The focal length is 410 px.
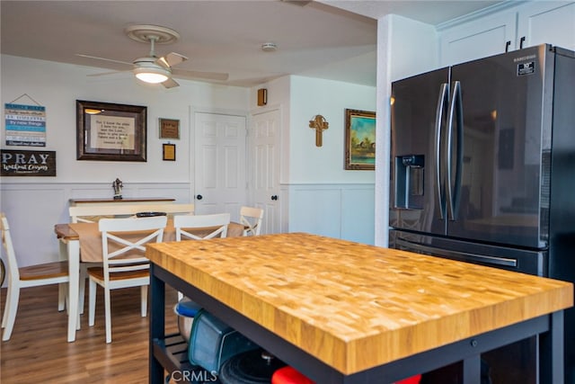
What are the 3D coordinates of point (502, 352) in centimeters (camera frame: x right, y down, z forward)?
(88, 66, 167)

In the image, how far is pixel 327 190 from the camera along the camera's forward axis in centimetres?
518

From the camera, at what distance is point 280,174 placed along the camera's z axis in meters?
4.99

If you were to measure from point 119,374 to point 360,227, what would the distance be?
149 inches

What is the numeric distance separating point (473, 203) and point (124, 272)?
236cm

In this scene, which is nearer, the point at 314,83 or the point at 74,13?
the point at 74,13

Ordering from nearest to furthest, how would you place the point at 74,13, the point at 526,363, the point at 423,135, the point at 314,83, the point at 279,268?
the point at 279,268 < the point at 526,363 < the point at 423,135 < the point at 74,13 < the point at 314,83

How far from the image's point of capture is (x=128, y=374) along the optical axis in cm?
225

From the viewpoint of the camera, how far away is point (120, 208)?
3902 millimetres

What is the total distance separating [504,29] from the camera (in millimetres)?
2510

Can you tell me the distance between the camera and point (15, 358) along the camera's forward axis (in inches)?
95.1

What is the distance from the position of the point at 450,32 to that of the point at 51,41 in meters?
3.40

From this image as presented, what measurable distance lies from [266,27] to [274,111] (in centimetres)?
185

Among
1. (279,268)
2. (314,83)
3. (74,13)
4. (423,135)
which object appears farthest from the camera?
(314,83)

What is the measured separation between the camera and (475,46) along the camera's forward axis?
8.80 feet

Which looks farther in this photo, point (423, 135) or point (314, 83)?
point (314, 83)

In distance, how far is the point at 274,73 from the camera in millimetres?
4785

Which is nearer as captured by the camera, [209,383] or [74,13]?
[209,383]

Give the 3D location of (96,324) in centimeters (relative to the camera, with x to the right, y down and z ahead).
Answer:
(-141, 98, 301)

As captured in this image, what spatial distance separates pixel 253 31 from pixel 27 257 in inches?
129

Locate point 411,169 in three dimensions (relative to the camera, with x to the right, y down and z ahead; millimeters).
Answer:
(764, -139, 2514)

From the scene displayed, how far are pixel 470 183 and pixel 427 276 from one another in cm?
127

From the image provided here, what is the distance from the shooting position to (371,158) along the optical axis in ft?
18.4
